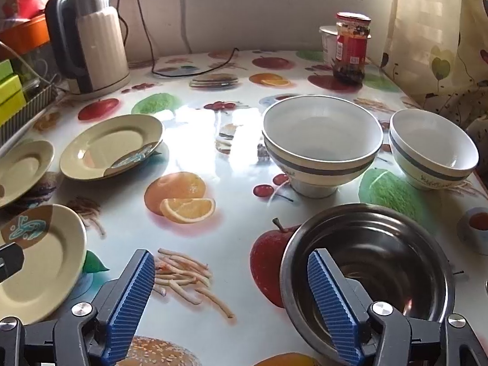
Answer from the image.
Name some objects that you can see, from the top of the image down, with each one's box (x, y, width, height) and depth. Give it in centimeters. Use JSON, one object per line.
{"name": "red lidded glass jar", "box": [333, 12, 38, 72], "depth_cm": 39.9}
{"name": "white bowl", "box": [263, 95, 120, 103], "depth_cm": 26.4}
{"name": "white bowl", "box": [389, 109, 90, 80], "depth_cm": 25.9}
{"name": "beige plate", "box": [60, 114, 104, 67], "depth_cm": 34.5}
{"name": "stainless steel bowl", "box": [280, 203, 174, 160], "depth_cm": 18.0}

